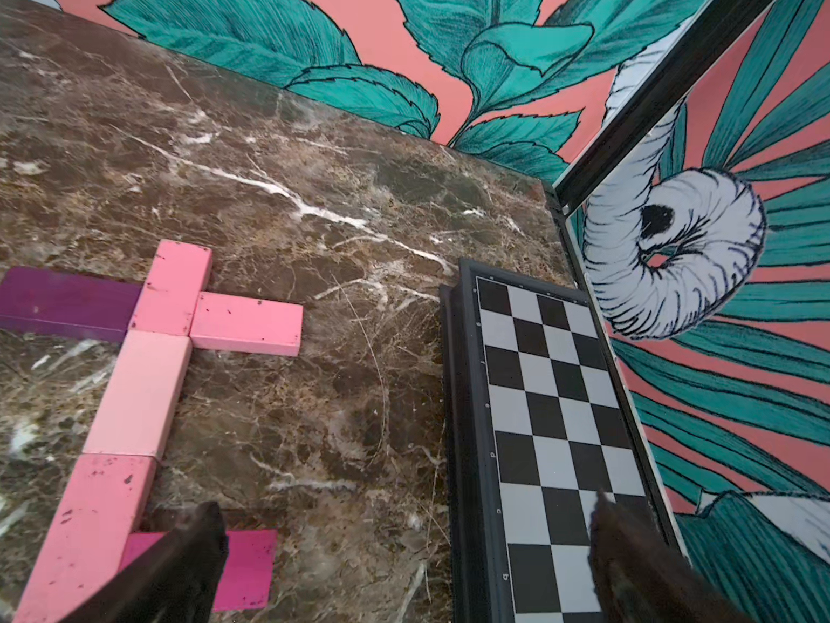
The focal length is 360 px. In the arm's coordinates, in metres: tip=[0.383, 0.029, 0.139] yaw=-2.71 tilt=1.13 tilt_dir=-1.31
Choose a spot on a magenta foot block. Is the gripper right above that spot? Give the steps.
Magenta foot block: pixel (251, 566)
Where the gripper would land: (326, 557)
Gap right in the picture ≈ -0.037 m
Gap up in the picture ≈ -0.005 m
Picture right, in the arm's axes = (cos(yaw), sin(yaw)) = (cos(-2.71), sin(-2.71)) = (-0.908, -0.418)
Picture up, in the arm's axes = (-sin(yaw), cos(yaw)) = (0.418, -0.908)
Move = gap right × picture right + gap up × picture up = -0.037 × (-0.908, -0.418) + (-0.005) × (0.418, -0.908) = (0.032, 0.020) m
New position = tip + move = (0.383, 0.029) + (0.032, 0.020) = (0.415, 0.049) m
Length of the move = √(0.032² + 0.020²) = 0.038 m
Lined up (within 0.02 m)? 0.038 ≥ 0.02, so no
